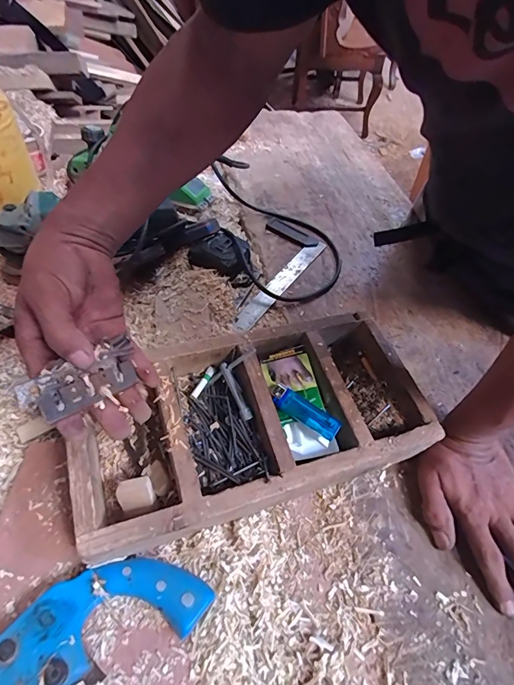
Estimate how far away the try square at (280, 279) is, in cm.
63.5
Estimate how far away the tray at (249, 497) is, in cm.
40.7
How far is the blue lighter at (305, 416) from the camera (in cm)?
39.8
